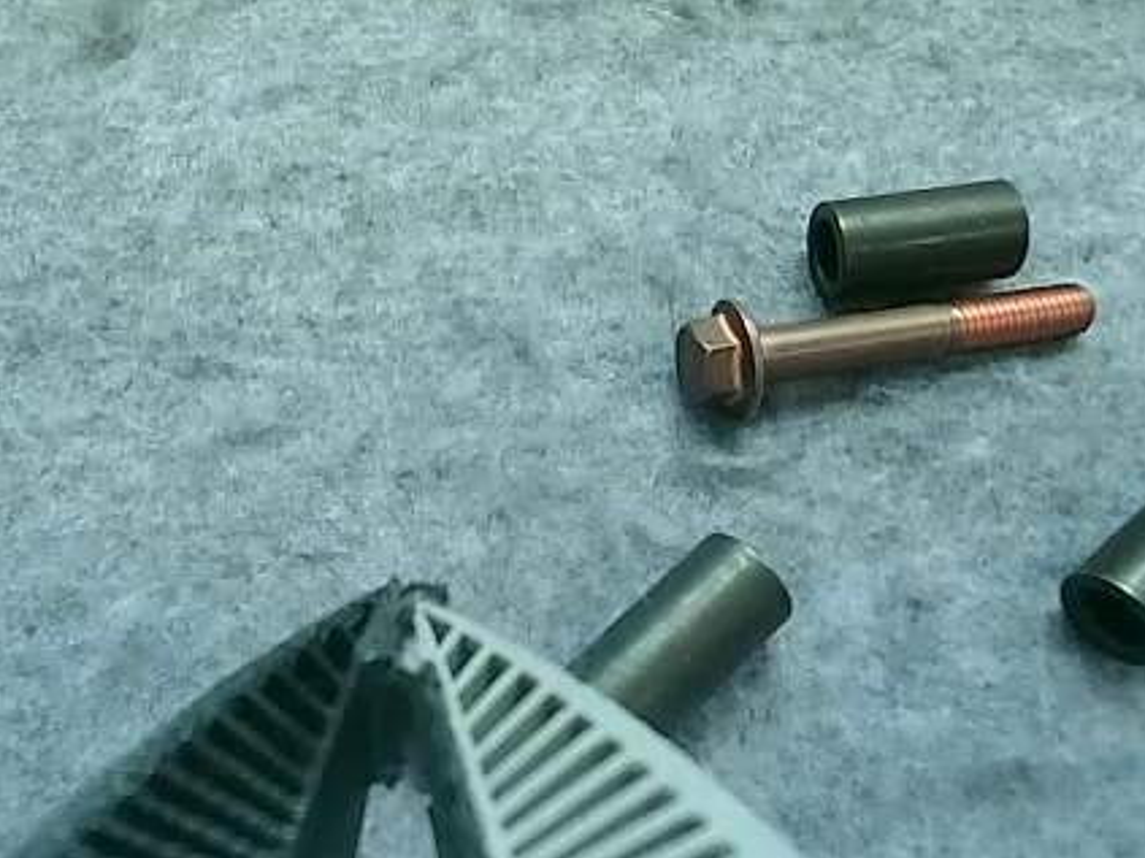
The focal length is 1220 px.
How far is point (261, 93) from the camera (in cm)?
24.5
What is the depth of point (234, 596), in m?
0.199
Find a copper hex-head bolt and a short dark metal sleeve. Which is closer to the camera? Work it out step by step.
Copper hex-head bolt: pixel (881, 334), depth ≈ 21.1 cm
Short dark metal sleeve: pixel (691, 623), depth ≈ 18.2 cm
Compare the depths: 18.2 < 21.1
Closer to the camera: short dark metal sleeve
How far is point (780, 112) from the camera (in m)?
0.244
